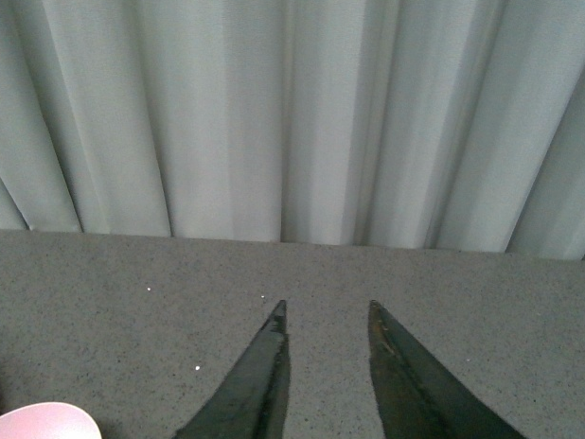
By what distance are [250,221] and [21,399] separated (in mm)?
349

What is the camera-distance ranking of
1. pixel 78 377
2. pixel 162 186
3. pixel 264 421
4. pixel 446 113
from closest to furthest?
pixel 264 421
pixel 78 377
pixel 446 113
pixel 162 186

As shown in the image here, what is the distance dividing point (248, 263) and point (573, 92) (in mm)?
507

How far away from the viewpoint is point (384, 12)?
18.06 inches

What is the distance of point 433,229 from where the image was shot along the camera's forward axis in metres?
0.618

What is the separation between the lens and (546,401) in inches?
14.80

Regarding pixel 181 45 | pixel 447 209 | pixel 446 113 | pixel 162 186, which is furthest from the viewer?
pixel 447 209

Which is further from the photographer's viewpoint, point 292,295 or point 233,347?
point 292,295

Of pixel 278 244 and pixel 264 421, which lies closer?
pixel 264 421

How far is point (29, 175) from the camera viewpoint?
0.524 metres

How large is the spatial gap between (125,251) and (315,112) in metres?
0.346

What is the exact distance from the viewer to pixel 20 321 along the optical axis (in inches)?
17.51

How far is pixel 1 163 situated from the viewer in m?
0.508

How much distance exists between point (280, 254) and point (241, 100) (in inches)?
8.93

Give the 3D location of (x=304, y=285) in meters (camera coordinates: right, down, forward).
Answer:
(0.016, 0.089, 0.511)

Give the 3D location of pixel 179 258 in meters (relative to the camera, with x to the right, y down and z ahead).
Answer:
(-0.167, 0.058, 0.553)

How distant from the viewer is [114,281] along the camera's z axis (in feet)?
1.666

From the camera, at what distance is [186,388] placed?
0.376m

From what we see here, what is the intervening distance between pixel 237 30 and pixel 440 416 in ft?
1.486

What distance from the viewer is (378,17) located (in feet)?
1.466

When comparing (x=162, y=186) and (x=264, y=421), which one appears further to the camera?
(x=162, y=186)

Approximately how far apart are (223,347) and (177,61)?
34.8 cm

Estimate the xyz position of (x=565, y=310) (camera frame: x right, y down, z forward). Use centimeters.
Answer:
(35.3, 11.8, 48.4)
